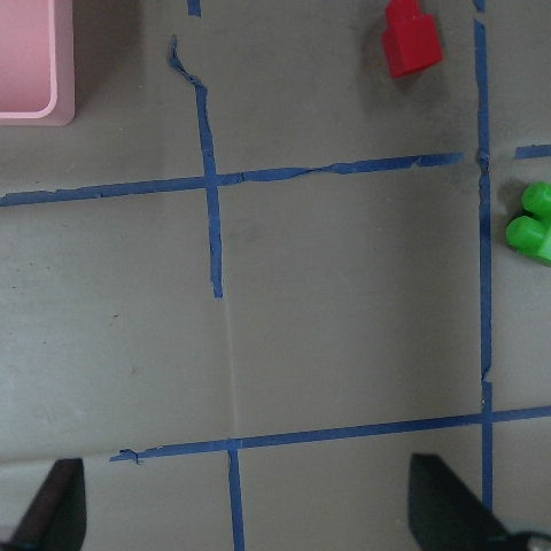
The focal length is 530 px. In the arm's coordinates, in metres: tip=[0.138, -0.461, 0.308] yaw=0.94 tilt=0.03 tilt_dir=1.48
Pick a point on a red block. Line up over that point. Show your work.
Red block: pixel (412, 46)
Where the gripper would land: (211, 313)
Gap right in the picture ≈ 0.160 m
Gap up in the picture ≈ 0.216 m
Picture right, in the arm's axes = (cos(yaw), sin(yaw)) = (cos(0.94), sin(0.94)) = (0.590, 0.808)
Picture up, in the arm's axes = (-sin(yaw), cos(yaw)) = (-0.808, 0.590)
Move = gap right × picture right + gap up × picture up = 0.160 × (0.590, 0.808) + 0.216 × (-0.808, 0.590) = (-0.080, 0.257) m
Target = tip + move = (0.138, -0.461) + (-0.080, 0.257) = (0.058, -0.204) m
Length of the move = √((-0.080)² + 0.257²) = 0.269 m
Lined up already (within 0.02 m)? 0.269 ≥ 0.02, so no
